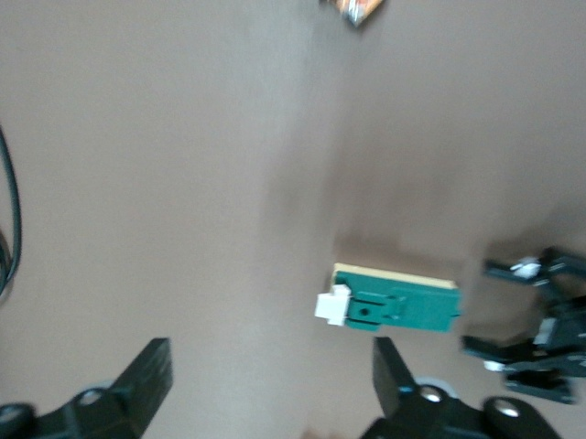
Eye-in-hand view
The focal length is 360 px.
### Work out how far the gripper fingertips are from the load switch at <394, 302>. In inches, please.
Distance from the claw tips to the load switch at <394, 302> is estimated at 7.6 inches.

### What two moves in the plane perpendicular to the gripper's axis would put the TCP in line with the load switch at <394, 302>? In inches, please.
The sideways and vertical offset from the gripper's axis to the load switch at <394, 302> is 4.1 inches to the right and 1.3 inches down.

